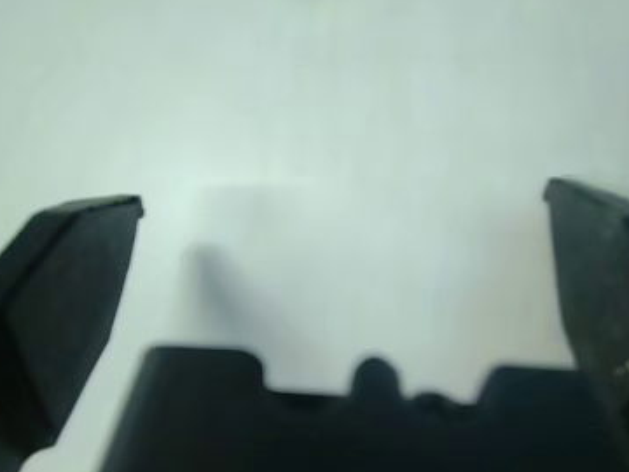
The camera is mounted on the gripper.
The distance between the lens and pixel (266, 131) is 0.133 meters.
Pixel (266, 131) and pixel (336, 180) sit about 0.023 meters from each other.
In camera coordinates, pixel (554, 69) has a depth of 0.123 meters.
Seen from the camera, pixel (521, 35) lies at a depth of 0.126 meters.
